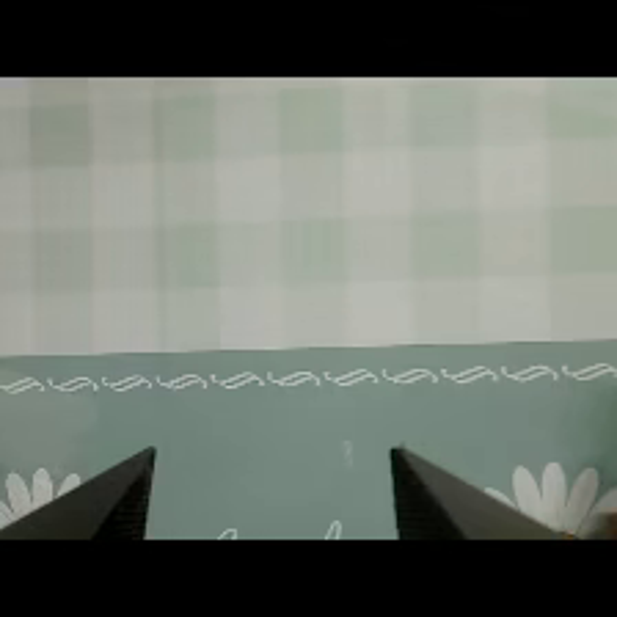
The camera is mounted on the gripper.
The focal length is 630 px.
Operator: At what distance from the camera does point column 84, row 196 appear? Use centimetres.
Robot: ~41.3cm.
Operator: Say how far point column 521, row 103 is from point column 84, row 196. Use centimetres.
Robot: ~28.3cm.
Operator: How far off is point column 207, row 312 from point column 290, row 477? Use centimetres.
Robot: ~11.8cm.
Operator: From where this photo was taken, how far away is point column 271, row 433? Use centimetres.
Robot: ~40.1cm.
